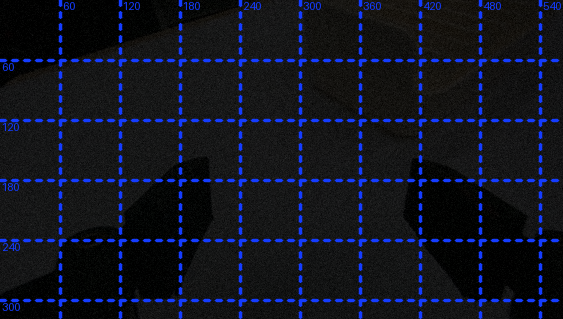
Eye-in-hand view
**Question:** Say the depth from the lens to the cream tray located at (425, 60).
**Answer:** ~21.8 centimetres

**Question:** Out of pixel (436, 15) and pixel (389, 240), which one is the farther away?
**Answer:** Pixel (436, 15)

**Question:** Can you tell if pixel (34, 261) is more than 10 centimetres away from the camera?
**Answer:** Yes

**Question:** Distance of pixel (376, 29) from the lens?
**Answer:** ~19.3 centimetres

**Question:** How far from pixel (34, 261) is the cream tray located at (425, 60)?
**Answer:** ~31.1 centimetres

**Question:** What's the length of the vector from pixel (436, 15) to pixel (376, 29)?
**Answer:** ~12.0 centimetres

